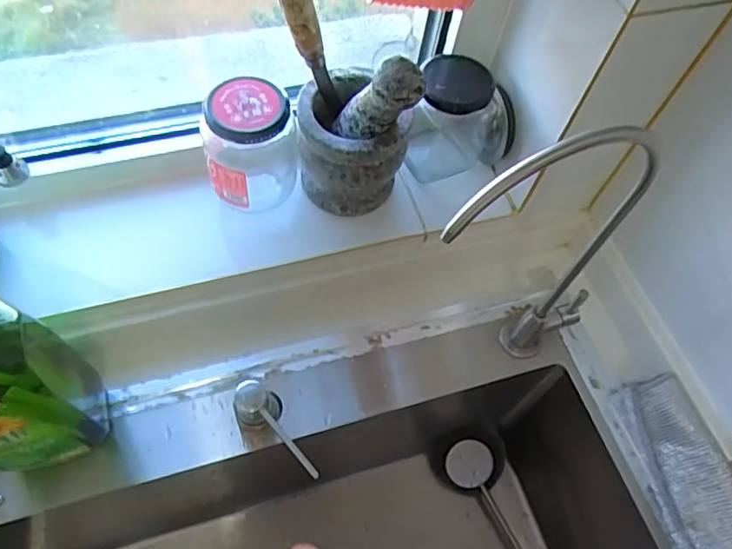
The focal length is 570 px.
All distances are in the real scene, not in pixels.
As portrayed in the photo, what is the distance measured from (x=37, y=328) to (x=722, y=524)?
0.56 metres

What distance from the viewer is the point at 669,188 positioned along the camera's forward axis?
0.51 meters

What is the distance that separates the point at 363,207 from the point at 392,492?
369 mm

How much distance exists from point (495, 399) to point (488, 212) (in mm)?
261

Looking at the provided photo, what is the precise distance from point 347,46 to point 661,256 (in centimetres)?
45.1

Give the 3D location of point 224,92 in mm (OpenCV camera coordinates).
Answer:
(-118, -151, 469)

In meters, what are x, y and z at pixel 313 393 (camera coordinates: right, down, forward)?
(-0.072, 0.162, 0.775)

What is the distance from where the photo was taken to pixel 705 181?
1.557 ft

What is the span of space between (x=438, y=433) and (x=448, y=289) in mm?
200

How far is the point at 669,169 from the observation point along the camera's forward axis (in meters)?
0.51

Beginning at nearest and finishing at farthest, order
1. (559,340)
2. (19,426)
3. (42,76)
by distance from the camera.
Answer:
(19,426), (559,340), (42,76)

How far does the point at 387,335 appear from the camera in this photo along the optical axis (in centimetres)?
58.1

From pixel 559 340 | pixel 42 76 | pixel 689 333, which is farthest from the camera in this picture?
pixel 42 76

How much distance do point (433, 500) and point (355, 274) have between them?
304mm

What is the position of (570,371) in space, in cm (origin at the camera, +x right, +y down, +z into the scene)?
(20.7, 9.8, 58.3)

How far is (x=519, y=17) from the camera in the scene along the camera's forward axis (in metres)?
0.51

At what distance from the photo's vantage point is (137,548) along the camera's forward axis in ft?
2.07

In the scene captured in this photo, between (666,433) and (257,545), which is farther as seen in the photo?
(257,545)

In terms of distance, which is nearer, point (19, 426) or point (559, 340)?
point (19, 426)

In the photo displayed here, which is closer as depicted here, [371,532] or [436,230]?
[436,230]

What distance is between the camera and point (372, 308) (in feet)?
2.11

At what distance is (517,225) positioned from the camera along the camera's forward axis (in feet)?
2.04

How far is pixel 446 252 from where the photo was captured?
0.62 m
